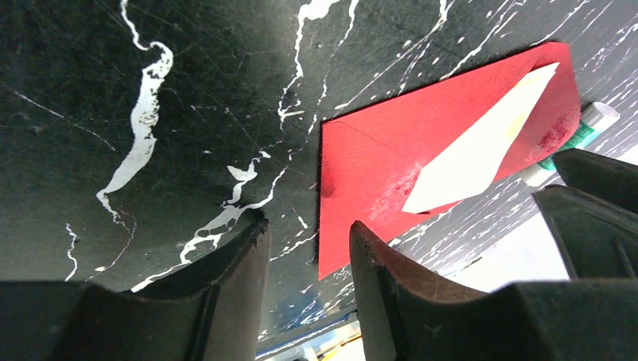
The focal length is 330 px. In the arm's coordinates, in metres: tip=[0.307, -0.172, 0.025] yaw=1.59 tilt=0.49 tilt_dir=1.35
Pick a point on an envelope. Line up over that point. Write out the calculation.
Envelope: pixel (384, 141)
Going straight down, the gripper lands at: (299, 206)
Error right in the image ≈ 0.039 m
Error up in the image ≈ 0.030 m
Image right, in the arm's axes = (cos(yaw), sin(yaw)) = (cos(1.59), sin(1.59)) = (-0.019, 1.000)
Image up, in the arm's axes = (-sin(yaw), cos(yaw)) = (-1.000, -0.019)
Move = error right × image right + error up × image up = 0.039 × (-0.019, 1.000) + 0.030 × (-1.000, -0.019) = (-0.031, 0.038) m
Target = tip + move = (0.307, -0.172) + (-0.031, 0.038) = (0.276, -0.134) m
Distance to move = √((-0.031)² + 0.038²) = 0.049 m
Already lined up (within 0.02 m)? 0.049 ≥ 0.02, so no
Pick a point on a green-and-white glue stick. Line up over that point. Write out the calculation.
Green-and-white glue stick: pixel (599, 116)
Going straight down, the gripper lands at: (299, 206)
Error right in the image ≈ 0.235 m
Error up in the image ≈ -0.034 m, ignoring height (the point only appears above the landing spot because of the viewpoint)
Image right, in the arm's axes = (cos(yaw), sin(yaw)) = (cos(1.59), sin(1.59)) = (-0.019, 1.000)
Image up, in the arm's axes = (-sin(yaw), cos(yaw)) = (-1.000, -0.019)
Move = error right × image right + error up × image up = 0.235 × (-0.019, 1.000) + (-0.034) × (-1.000, -0.019) = (0.030, 0.236) m
Target = tip + move = (0.307, -0.172) + (0.030, 0.236) = (0.337, 0.064) m
Distance to move = √(0.030² + 0.236²) = 0.238 m
Already lined up (within 0.02 m)? 0.238 ≥ 0.02, so no
